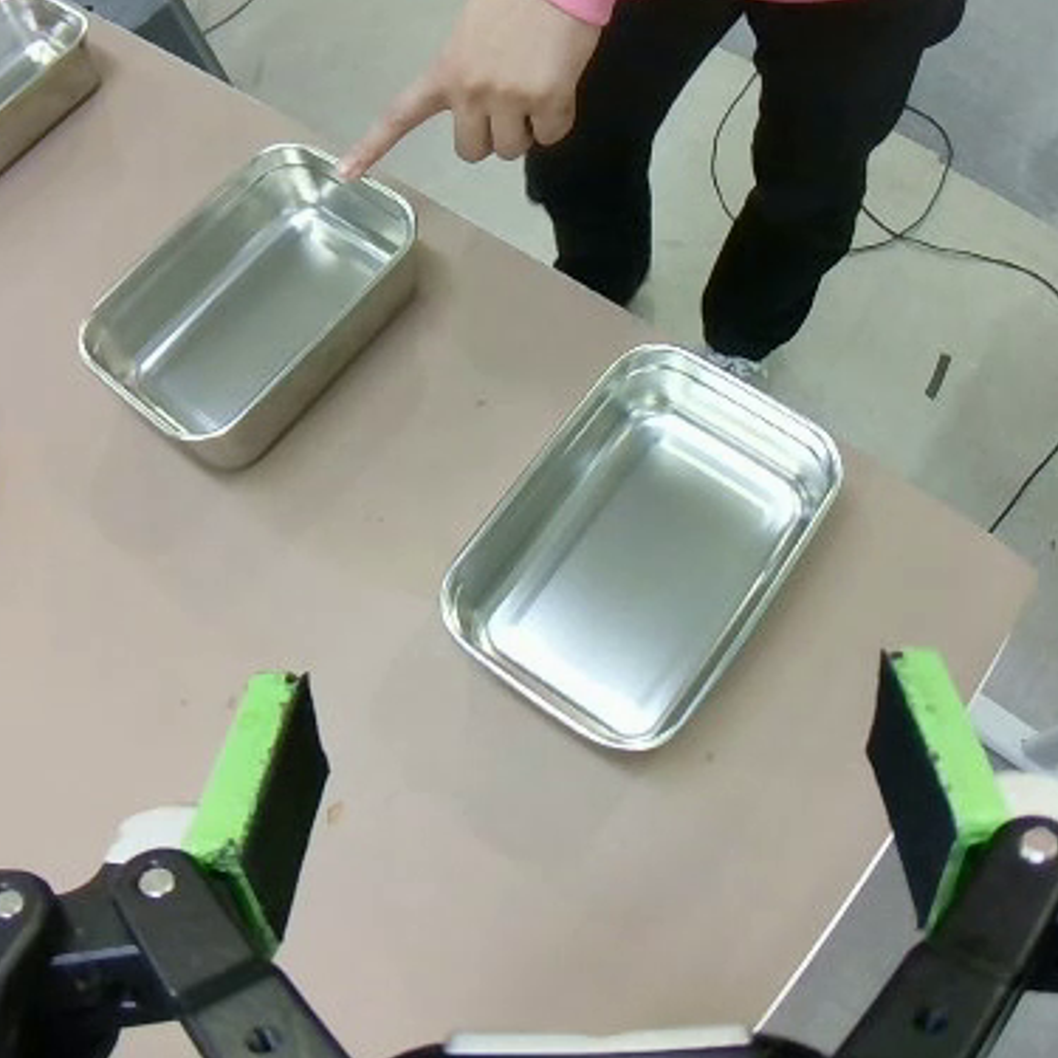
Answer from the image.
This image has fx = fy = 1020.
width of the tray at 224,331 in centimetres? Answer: 18.9cm
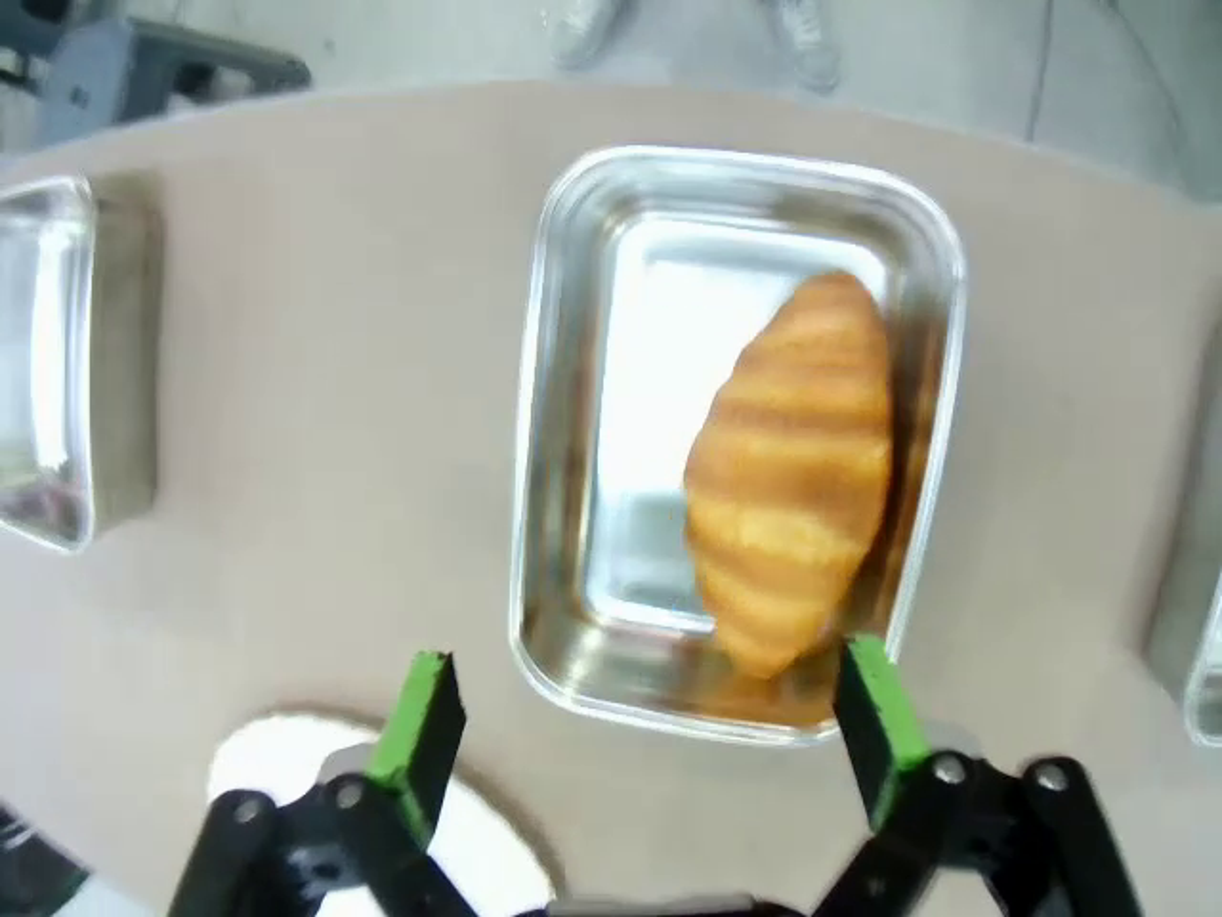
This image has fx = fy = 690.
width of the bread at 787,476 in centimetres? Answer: 6.7cm
